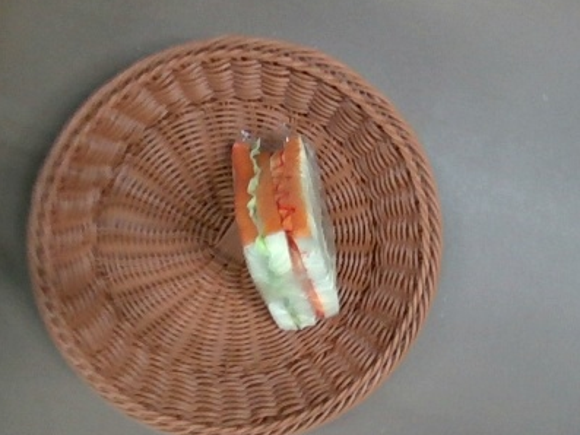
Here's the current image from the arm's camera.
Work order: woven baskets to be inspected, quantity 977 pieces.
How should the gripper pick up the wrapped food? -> Grip it gently by its sides so that it doesn't get squashed.
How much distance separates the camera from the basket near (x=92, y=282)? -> Roughly 42.0 cm from the viewpoint.
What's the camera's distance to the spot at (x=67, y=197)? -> Depth: 39.3 cm.
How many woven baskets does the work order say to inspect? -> The work order says to inspect 977 pieces.
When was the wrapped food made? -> The photo doesn't show when it was made, so I can't tell.
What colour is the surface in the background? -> Grey
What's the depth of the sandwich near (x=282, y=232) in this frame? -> That's 32.3 cm.
